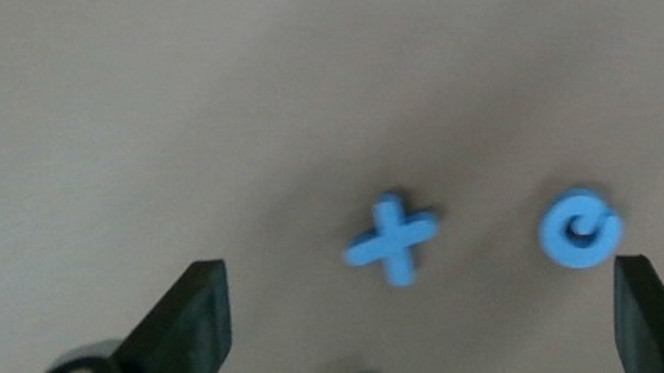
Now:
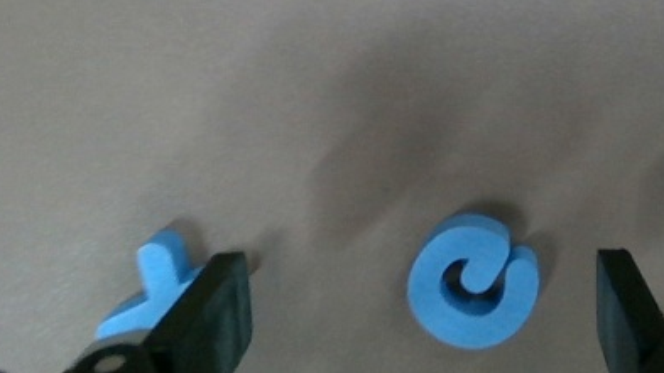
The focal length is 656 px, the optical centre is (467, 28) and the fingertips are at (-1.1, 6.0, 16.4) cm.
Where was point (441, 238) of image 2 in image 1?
[562, 202]
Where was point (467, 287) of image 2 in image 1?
[576, 232]
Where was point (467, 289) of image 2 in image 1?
[576, 233]
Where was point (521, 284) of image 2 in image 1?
[611, 229]
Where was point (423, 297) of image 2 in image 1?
[548, 237]
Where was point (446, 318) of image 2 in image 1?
[563, 249]
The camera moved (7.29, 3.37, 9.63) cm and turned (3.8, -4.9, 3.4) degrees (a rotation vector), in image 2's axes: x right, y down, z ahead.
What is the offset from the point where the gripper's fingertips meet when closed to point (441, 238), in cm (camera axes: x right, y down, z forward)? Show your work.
In image 1: (562, 202)
Lens distortion: small
Without the rotation = (562, 202) rotated by (-3.8, 4.9, -3.4) degrees = (635, 245)
Parallax in x = 635 - 441 = 194 px
Pixels from centre = 635 - 467 = 168 px
Depth = (focal length * move right - pixels from centre * move ahead) / parallax = (656 * 7.29 - 168 * 9.63) / 194 = (4782.24 - 1617.84) / 194 = 3164.4 / 194 = 16.3 cm
Right of the camera = (x - centre x) * depth / focal length = (441 - 467) * 16.3 / 656 = -0.6 cm
Down from the camera = (y - centre y) * depth / focal length = (238 - 28) * 16.3 / 656 = 5.2 cm
Offset = (right, down, depth) - fingertips = (-0.6, 5.2, 16.3) - (-1.1, 6.0, 16.4) = (0.5, -0.8, -0.1) cm
Between the fingers? yes
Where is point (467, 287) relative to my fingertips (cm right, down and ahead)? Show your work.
In image 1: (576, 232)
Lens distortion: small
Without the rotation = (576, 232) rotated by (-3.8, 4.9, -3.4) degrees = (652, 276)
Parallax in x = 652 - 467 = 185 px
Pixels from centre = 652 - 467 = 185 px
Depth = (focal length * move right - pixels from centre * move ahead) / parallax = (656 * 7.29 - 185 * 9.63) / 185 = (4782.24 - 1781.55) / 185 = 3000.69 / 185 = 16.2 cm
Right of the camera = (x - centre x) * depth / focal length = (467 - 467) * 16.2 / 656 = 0.0 cm
Down from the camera = (y - centre y) * depth / focal length = (287 - 28) * 16.2 / 656 = 6.4 cm
Offset = (right, down, depth) - fingertips = (0.0, 6.4, 16.2) - (-1.1, 6.0, 16.4) = (1.1, 0.4, -0.2) cm
Between the fingers? yes
